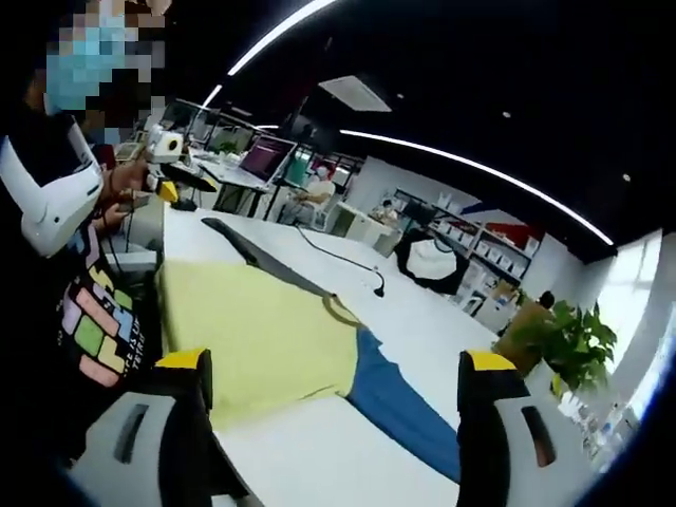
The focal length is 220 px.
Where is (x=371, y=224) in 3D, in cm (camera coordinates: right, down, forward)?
(61.7, -48.7, 374.7)

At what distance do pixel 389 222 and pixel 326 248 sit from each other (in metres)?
3.912

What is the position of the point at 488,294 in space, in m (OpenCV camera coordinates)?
(2.011, 0.539, 2.386)

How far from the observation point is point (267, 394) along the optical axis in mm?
219

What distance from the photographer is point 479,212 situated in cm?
458.1

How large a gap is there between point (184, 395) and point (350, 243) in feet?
4.045

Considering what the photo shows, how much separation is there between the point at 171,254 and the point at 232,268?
145mm

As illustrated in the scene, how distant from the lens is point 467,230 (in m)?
4.587

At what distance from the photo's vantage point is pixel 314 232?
112.0cm

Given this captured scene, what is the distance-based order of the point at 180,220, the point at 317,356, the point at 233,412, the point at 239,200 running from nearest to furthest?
the point at 233,412
the point at 317,356
the point at 180,220
the point at 239,200

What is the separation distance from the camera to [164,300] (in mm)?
271

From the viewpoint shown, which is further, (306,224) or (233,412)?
(306,224)

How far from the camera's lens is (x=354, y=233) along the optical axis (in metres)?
3.866

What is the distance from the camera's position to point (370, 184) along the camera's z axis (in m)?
6.609

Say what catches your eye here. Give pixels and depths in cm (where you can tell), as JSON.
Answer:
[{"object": "table", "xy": [316, 449]}, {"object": "yellow garment", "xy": [258, 337], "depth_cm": 31.0}]

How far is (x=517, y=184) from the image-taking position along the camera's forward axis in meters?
2.632

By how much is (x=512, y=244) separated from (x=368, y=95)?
13.594ft

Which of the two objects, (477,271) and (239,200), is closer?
(477,271)
